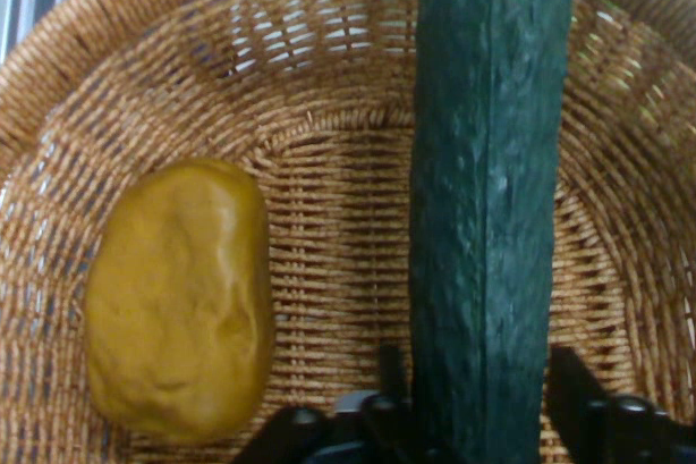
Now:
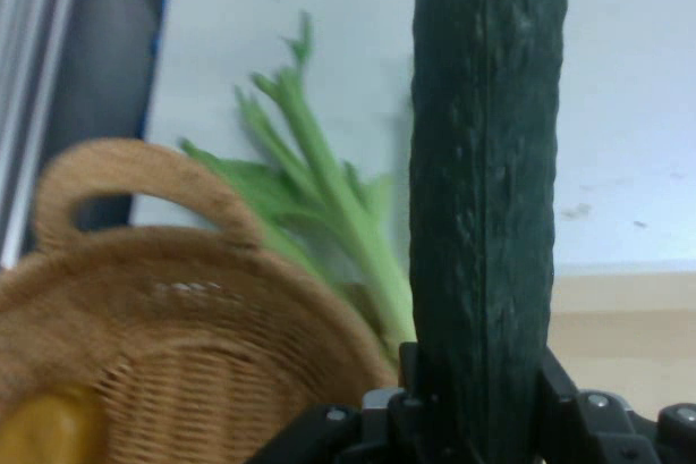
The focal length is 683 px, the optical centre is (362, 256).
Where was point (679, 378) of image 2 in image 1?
out of view
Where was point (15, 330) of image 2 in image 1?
[118, 103]
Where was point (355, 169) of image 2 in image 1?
out of view
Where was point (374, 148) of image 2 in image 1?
out of view
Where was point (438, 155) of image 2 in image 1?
moved
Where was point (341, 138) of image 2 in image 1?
out of view
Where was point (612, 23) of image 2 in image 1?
out of view
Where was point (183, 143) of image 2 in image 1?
out of view
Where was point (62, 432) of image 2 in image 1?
[222, 212]
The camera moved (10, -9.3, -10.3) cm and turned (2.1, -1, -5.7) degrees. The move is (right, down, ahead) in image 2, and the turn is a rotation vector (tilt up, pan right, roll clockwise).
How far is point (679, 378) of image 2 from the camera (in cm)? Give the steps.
In image 1: out of view, so can't triangulate
Estimated depth: about 33.9 cm
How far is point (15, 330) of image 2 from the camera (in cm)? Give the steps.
In image 1: (118, 103)
Lens distortion: small
Without the rotation = (118, 103) rotated by (-2.1, 1, 5.7) degrees = (148, 107)
Shift in y = 107 - 330 = -223 px
Pixels from centre = 107 - 256 = -149 px
Depth = (focal length * move down - pixels from centre * move ahead) / shift = (683 * (-9.3) - (-149) * (-10.3)) / (-223) = (-6351.9 - 1534.7) / (-223) = -7886.6 / (-223) = 35.4 cm
